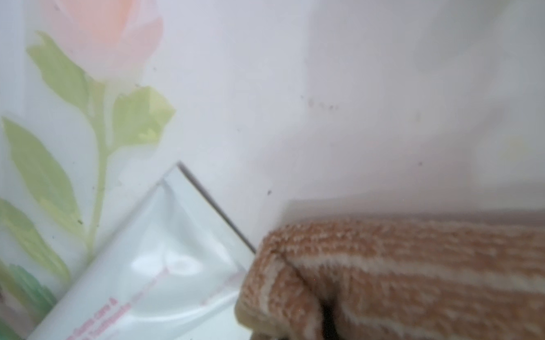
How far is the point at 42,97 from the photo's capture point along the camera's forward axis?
10.6 cm

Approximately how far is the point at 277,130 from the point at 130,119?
50 mm

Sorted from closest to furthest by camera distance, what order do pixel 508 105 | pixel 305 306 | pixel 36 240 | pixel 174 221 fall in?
pixel 508 105 → pixel 305 306 → pixel 174 221 → pixel 36 240

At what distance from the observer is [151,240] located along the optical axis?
116mm

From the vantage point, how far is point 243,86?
0.250 feet

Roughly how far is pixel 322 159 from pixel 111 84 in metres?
0.070

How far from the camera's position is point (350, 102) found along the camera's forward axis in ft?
0.221

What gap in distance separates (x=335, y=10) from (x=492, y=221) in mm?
64

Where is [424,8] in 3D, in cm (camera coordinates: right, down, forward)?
(3.3, -3.3, 5.3)

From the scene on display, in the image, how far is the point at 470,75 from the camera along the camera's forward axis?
0.055 meters

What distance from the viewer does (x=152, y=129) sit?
94 millimetres

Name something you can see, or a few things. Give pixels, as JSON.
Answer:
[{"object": "cloth", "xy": [473, 281]}]

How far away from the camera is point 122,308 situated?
130 millimetres

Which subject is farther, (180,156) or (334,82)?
(180,156)

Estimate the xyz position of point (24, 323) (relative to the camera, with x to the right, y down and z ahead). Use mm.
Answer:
(-144, 83, 189)

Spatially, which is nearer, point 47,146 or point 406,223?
point 406,223

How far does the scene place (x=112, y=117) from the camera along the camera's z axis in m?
0.098
